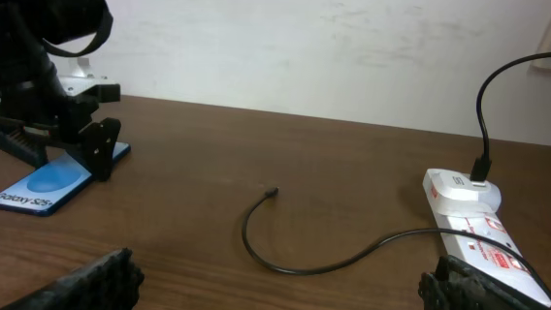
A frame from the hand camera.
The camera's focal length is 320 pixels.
<question>How far apart, point to point, are the spot at pixel [215, 245] and the spot at pixel [175, 261] in cm? Just the number.</question>
<answer>4.1</answer>
<question>I want to know how far the spot at pixel [443, 155] is from the spot at pixel [423, 184]. Report lengths in cm. Just the number.</question>
<answer>13.5</answer>
<question>Guess how far the spot at pixel [175, 261] is from the lens. Report lengths in cm. Just the number.</question>
<answer>30.3</answer>
<question>What's the distance from my viewpoint to the spot at pixel [215, 245] in cm? Just the number.</question>
<answer>32.2</answer>
<question>What's the distance from my viewpoint to the spot at pixel [423, 184] in cm? Just the number.</question>
<answer>41.6</answer>
<question>Now determine: the spot at pixel [445, 56] or the spot at pixel [414, 201], which is farther from the camera?</question>
<answer>spot at pixel [445, 56]</answer>
<question>For the spot at pixel [443, 155] and the spot at pixel [329, 292], which is farther from the camera?</question>
<answer>spot at pixel [443, 155]</answer>
